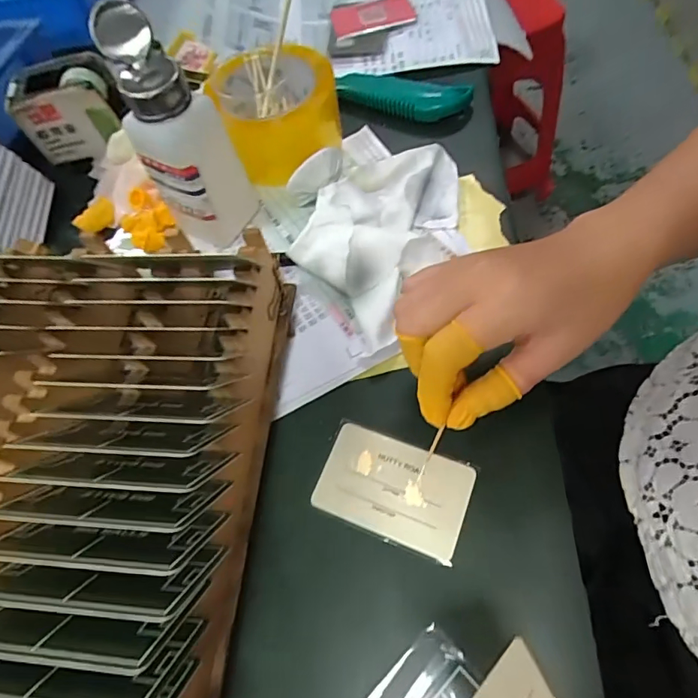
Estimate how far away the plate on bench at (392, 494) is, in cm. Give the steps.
Edge pixels: (329, 454), (466, 513)
Real span ≈ 8.7 cm
Apparent span = √((466 − 329)² + (513 − 454)²) = 149 px
Focal length ≈ 470 px
Distance from the camera = focal length × real span / apparent span = 470 × 8.7 / 149 = 27.4 cm
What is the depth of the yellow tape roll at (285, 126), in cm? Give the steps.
Edge pixels: (227, 60), (288, 180)
Real span ≈ 11.6 cm
Apparent span = √((288 − 227)² + (180 − 60)²) = 135 px
Distance from the camera = focal length × real span / apparent span = 470 × 11.6 / 135 = 40.4 cm
